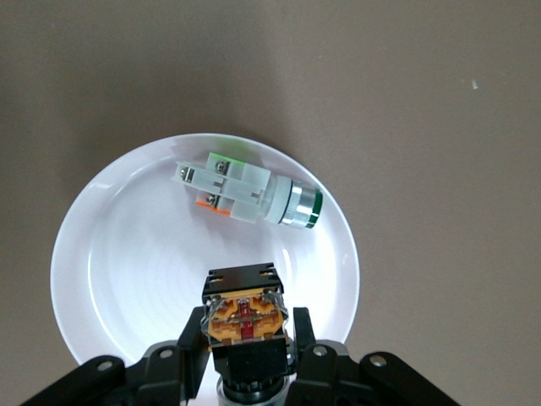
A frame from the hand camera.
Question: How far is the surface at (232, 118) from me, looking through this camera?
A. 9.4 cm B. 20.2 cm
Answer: B

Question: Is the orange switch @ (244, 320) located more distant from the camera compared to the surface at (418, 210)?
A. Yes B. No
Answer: B

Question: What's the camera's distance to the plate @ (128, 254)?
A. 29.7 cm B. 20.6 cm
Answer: B

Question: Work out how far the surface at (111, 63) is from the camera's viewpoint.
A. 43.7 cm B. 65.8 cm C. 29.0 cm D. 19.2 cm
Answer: D

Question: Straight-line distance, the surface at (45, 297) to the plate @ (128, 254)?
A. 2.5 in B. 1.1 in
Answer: A

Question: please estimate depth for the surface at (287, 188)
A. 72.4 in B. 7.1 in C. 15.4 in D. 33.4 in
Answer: B

